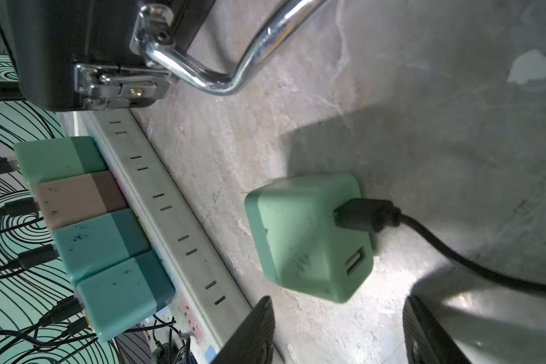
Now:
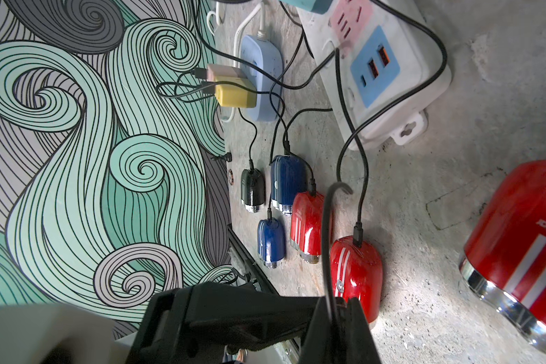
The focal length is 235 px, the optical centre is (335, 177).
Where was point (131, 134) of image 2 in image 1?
out of view
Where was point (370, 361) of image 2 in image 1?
on the gripper
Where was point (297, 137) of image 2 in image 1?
hidden
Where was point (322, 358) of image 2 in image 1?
on the gripper
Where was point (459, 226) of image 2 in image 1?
out of view
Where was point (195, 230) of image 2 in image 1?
out of view
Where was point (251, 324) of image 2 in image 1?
moved
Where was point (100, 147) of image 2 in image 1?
out of view
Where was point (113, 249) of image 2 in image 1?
out of view
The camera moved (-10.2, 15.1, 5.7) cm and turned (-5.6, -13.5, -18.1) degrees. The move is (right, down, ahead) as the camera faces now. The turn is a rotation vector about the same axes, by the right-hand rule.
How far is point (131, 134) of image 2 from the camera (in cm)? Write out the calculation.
In image 1: out of view, so can't triangulate
Depth ≈ 56.0 cm
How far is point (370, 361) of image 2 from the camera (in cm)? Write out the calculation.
In image 1: it moves with the camera, so can't triangulate
Depth ≈ 6.4 cm
